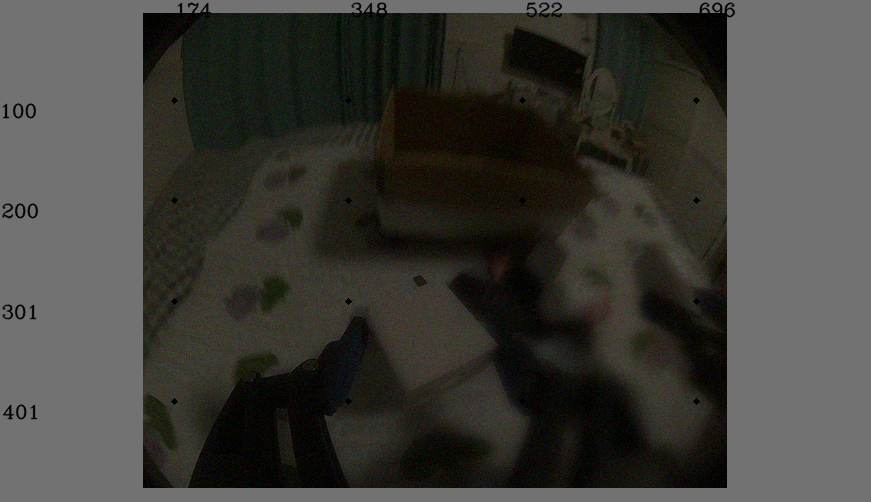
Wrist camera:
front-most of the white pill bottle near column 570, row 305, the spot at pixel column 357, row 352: The spot at pixel column 357, row 352
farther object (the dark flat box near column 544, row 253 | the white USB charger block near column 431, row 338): The dark flat box
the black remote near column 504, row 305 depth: 7 inches
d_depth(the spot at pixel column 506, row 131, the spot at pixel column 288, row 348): 6 inches
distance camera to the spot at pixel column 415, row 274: 9 inches
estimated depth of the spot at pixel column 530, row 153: 11 inches
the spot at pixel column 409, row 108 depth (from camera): 10 inches
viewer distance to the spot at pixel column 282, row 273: 7 inches
